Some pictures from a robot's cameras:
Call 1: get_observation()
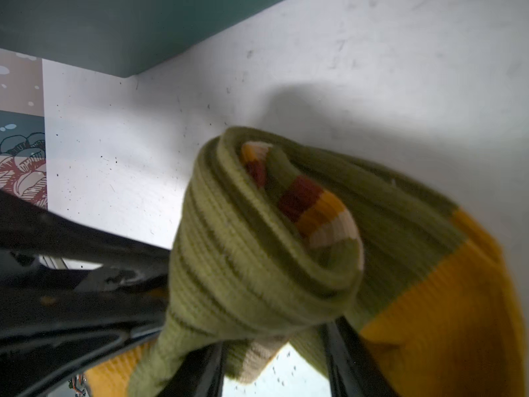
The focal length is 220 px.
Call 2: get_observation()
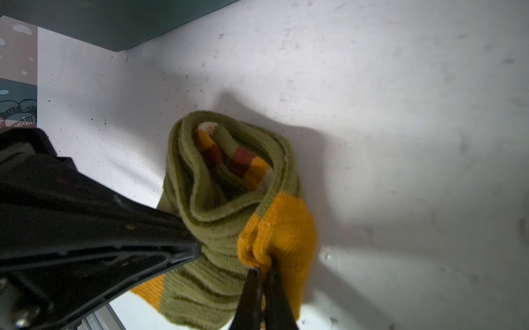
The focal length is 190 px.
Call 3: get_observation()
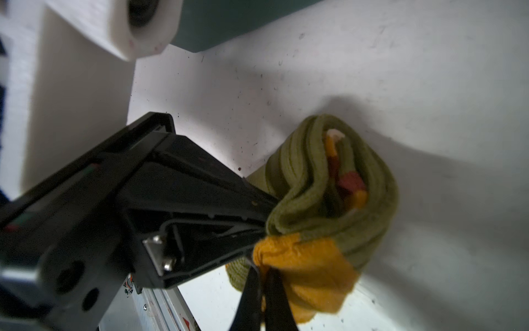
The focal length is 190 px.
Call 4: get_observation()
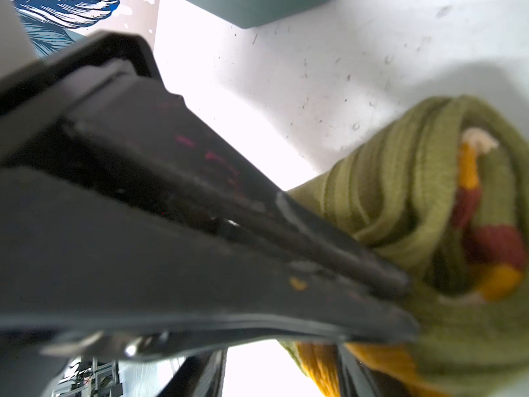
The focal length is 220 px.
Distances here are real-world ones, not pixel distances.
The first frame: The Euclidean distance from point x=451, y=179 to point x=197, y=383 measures 93 millimeters.
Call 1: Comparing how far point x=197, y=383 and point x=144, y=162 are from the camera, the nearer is point x=197, y=383.
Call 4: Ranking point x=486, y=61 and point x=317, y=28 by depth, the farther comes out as point x=317, y=28.
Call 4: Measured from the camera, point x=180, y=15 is 341 millimeters away.
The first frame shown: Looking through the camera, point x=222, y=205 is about 62 millimeters away.
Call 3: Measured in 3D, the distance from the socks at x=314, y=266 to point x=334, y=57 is 102 millimeters.
